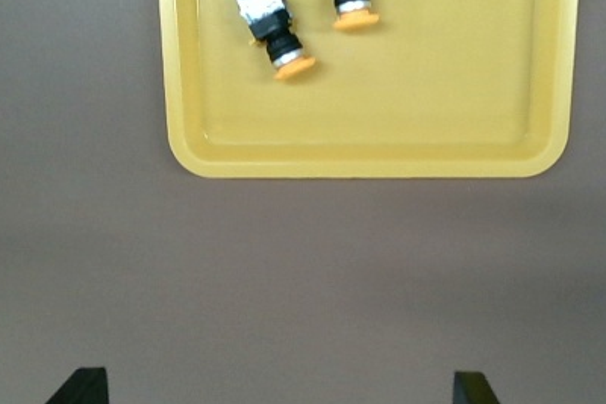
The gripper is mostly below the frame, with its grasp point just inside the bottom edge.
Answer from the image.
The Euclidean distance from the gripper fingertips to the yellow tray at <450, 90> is 38.3 cm.
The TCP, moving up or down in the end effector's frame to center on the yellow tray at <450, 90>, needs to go 9.0 cm up.
